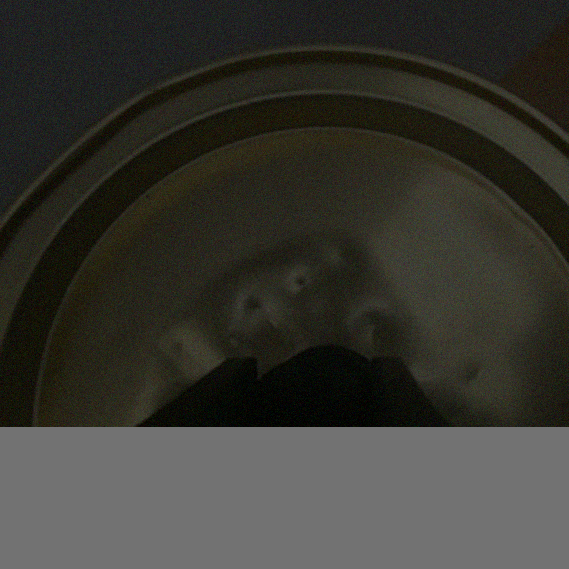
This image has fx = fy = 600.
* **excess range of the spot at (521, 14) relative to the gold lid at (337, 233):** 24 cm
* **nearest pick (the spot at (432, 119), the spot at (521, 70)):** the spot at (432, 119)
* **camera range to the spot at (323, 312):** 14 cm
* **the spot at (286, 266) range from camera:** 15 cm
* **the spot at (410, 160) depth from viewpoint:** 15 cm
